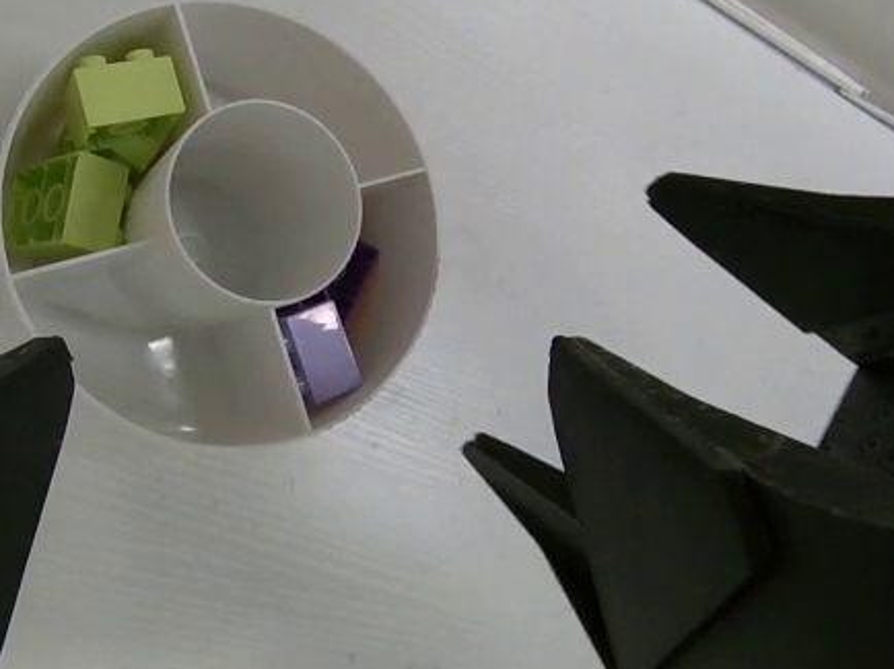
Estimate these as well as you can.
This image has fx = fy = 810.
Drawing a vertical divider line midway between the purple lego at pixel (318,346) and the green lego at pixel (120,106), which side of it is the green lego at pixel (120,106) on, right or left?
Left
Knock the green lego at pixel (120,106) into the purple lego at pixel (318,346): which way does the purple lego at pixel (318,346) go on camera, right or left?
Right
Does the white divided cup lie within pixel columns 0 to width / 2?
Yes
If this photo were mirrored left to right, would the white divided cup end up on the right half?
Yes
